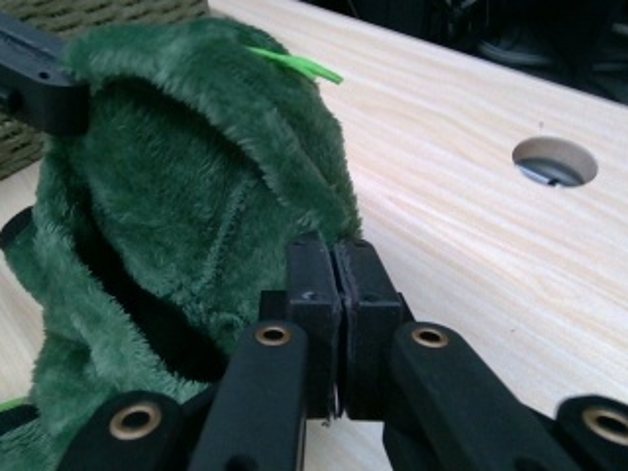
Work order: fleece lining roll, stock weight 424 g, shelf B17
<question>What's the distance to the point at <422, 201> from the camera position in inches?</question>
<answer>10.7 inches</answer>
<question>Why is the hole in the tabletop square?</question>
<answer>The hole in the tabletop is not square; it is round.</answer>
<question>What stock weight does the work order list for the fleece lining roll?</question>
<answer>424 g</answer>
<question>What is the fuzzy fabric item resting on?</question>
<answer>A light wood-grain table</answer>
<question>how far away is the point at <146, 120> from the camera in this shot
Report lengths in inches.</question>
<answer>5.2 inches</answer>
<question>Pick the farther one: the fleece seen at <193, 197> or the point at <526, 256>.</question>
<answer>the point at <526, 256></answer>
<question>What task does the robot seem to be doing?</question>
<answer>It seems to be handling a fuzzy piece of fabric, perhaps a garment, on a table.</answer>
